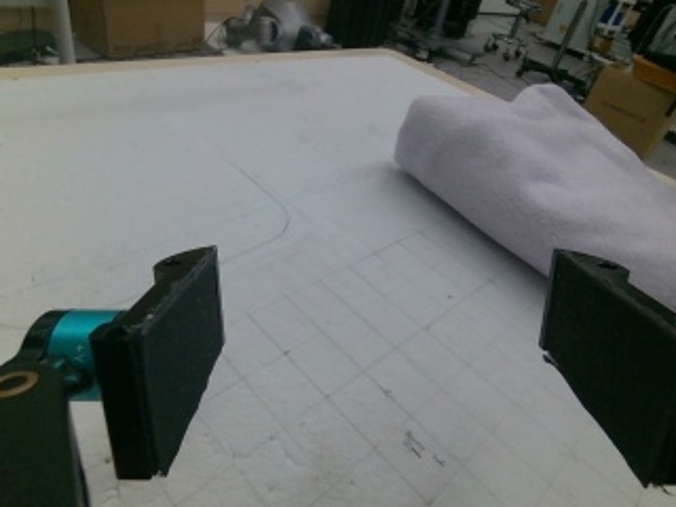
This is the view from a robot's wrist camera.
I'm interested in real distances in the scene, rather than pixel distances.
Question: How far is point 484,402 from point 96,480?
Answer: 13.2 centimetres.

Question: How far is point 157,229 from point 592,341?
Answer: 18.6 centimetres.

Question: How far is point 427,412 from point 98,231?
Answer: 16.0 centimetres.

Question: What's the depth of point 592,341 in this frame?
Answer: 8.4 centimetres.

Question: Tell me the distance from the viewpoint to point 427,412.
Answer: 16.4 centimetres.

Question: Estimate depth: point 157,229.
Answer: 21.3 centimetres.

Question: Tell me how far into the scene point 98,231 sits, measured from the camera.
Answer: 20.4 centimetres.

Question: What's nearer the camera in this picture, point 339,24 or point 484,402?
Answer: Point 484,402.

